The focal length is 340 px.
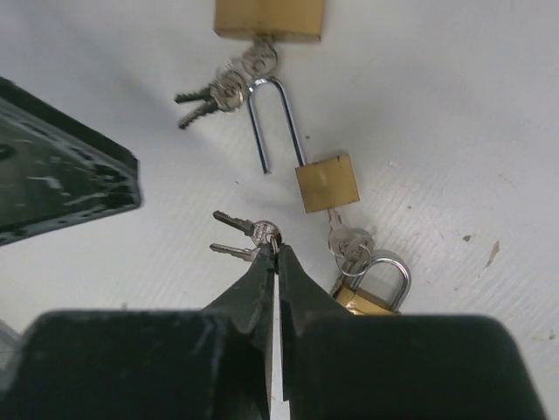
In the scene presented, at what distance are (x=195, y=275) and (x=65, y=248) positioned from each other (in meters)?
0.093

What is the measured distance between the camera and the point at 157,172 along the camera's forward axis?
0.208 metres

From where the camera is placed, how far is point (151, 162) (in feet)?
0.682

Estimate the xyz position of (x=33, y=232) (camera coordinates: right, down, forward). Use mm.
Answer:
(-70, 6, 96)

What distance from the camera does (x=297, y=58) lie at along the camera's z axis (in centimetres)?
18.5

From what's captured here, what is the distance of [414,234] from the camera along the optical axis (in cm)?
18.9

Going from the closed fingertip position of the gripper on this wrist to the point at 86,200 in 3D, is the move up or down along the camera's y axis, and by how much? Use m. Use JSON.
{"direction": "up", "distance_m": 0.021}

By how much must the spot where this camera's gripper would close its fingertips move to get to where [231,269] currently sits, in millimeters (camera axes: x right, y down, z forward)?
(-29, 18, 61)

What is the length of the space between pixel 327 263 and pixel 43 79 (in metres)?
0.211

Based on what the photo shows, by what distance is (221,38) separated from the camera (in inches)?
7.48

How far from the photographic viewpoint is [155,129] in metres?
0.204

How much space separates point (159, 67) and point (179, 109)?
2.7cm

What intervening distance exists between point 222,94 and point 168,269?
4.45 inches

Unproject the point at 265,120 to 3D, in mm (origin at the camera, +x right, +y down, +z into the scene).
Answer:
(-8, -52, 193)

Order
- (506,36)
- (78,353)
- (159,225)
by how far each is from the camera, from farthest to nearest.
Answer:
(159,225) → (506,36) → (78,353)

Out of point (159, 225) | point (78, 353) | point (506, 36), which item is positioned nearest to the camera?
point (78, 353)

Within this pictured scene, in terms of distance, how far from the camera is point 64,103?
0.212m

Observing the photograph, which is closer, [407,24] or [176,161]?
[407,24]

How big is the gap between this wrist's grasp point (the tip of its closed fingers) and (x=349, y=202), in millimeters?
54

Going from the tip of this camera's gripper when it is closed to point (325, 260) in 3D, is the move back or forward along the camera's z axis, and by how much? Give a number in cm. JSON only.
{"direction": "forward", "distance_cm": 5.0}

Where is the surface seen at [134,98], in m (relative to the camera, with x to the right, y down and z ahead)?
(-0.088, -0.069, 0.204)

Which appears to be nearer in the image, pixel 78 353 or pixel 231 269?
pixel 78 353

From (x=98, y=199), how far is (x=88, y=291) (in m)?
0.158

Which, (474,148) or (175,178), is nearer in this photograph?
(474,148)

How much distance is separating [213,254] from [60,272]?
0.112 meters

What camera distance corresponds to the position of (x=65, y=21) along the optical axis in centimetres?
20.3

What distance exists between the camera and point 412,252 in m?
0.191
